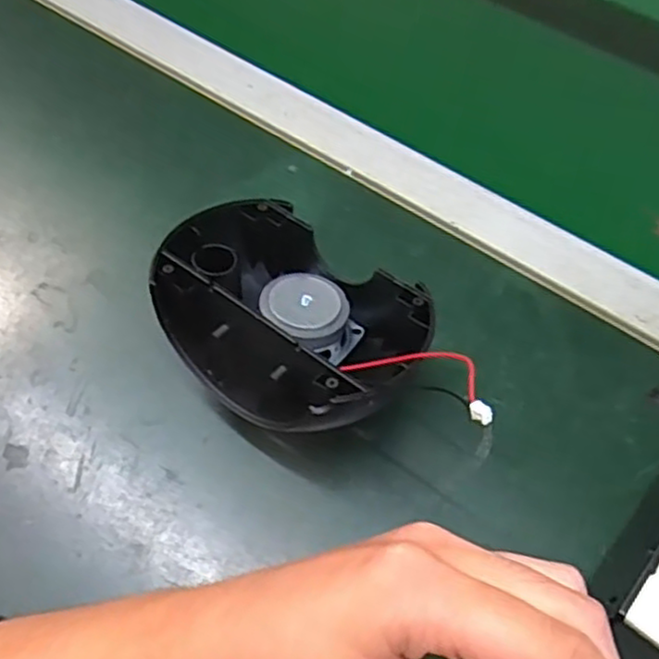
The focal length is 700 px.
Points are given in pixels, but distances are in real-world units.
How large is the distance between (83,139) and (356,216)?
0.192 meters

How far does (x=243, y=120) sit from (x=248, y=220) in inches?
5.71

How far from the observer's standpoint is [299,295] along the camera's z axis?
344 millimetres

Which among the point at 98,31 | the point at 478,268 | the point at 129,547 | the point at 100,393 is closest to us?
the point at 129,547

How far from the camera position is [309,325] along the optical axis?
333 mm

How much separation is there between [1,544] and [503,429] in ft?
0.832

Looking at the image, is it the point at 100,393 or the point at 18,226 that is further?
the point at 18,226

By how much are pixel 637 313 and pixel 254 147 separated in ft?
0.849

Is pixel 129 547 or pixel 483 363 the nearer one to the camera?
pixel 129 547

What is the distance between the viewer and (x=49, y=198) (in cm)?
43.3

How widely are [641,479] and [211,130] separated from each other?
1.109 ft

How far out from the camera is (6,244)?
418mm

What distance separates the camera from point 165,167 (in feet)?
1.493

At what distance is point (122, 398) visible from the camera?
1.213 ft

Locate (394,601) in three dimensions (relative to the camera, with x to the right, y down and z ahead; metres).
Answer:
(0.017, 0.070, 0.181)

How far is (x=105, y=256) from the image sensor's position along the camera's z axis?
0.411 m

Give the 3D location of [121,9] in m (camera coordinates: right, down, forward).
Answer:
(-0.158, -0.243, 0.534)

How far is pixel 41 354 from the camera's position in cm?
38.3

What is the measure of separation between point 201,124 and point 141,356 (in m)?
0.184

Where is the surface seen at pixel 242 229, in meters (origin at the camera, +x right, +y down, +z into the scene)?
(-0.045, -0.052, 0.362)

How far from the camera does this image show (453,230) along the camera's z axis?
425mm

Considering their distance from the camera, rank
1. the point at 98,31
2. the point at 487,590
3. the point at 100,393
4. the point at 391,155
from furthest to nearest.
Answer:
the point at 98,31 → the point at 391,155 → the point at 100,393 → the point at 487,590

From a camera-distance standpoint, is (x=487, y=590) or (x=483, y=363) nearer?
(x=487, y=590)
